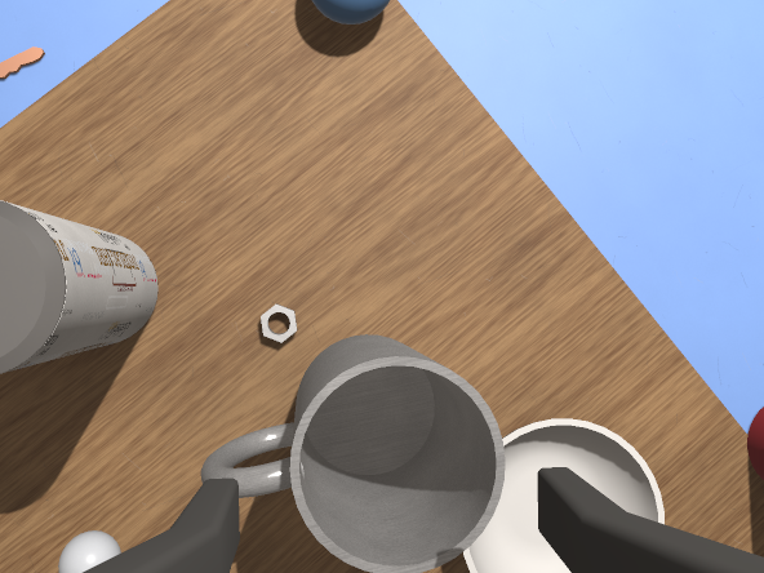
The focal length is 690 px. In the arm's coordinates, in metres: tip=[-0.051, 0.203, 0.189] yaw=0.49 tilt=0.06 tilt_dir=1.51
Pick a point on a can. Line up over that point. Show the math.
Can: at (31, 287)
Going straight down, the gripper lands at: (347, 396)
Error right in the picture ≈ -0.097 m
Error up in the picture ≈ 0.055 m
Picture right, in the arm's axes = (cos(yaw), sin(yaw)) = (cos(0.49), sin(0.49)) = (0.882, 0.471)
Picture up, in the arm's axes = (-sin(yaw), cos(yaw)) = (-0.471, 0.882)
Move = error right * picture right + error up * picture up = -0.097 * (0.882, 0.471) + 0.055 * (-0.471, 0.882) = (-0.111, 0.003) m
Goal = tip + move = (-0.051, 0.203) + (-0.111, 0.003) = (-0.162, 0.206) m
Distance to move = sqrt((-0.111)^2 + 0.003^2) = 0.111 m
Lined up before the move (within 0.02 m)? 0.111 >= 0.02, so no
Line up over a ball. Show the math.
Ball: at (87, 551)
Going straight down, the gripper lands at: (347, 396)
Error right in the picture ≈ -0.116 m
Error up in the picture ≈ -0.060 m
Picture right, in the arm's axes = (cos(yaw), sin(yaw)) = (cos(0.49), sin(0.49)) = (0.882, 0.471)
Picture up, in the arm's axes = (-sin(yaw), cos(yaw)) = (-0.471, 0.882)
Move = error right * picture right + error up * picture up = -0.116 * (0.882, 0.471) + (-0.060) * (-0.471, 0.882) = (-0.074, -0.108) m
Goal = tip + move = (-0.051, 0.203) + (-0.074, -0.108) = (-0.125, 0.095) m
Distance to move = sqrt((-0.074)^2 + (-0.108)^2) = 0.131 m
Lined up before the move (within 0.02 m)? 0.131 >= 0.02, so no
